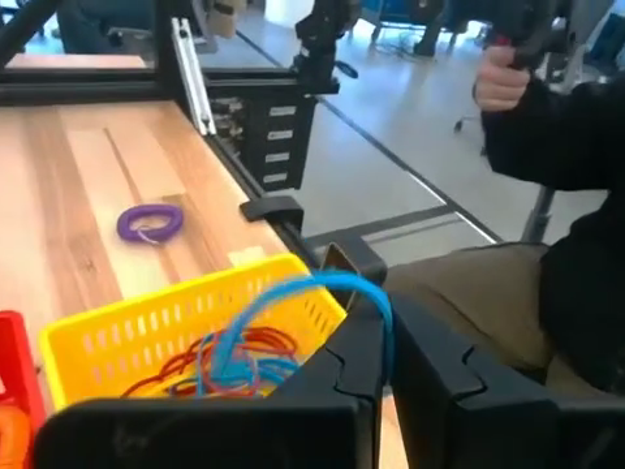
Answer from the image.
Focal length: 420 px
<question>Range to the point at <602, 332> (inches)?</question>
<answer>Approximately 20.5in</answer>
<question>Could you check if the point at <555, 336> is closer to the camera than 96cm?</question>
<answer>Yes</answer>
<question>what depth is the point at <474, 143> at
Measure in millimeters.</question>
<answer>Approximately 2775mm</answer>
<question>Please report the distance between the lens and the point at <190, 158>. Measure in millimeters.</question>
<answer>Approximately 498mm</answer>
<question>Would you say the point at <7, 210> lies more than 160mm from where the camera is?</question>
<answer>Yes</answer>
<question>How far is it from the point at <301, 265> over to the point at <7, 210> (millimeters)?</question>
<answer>Approximately 272mm</answer>
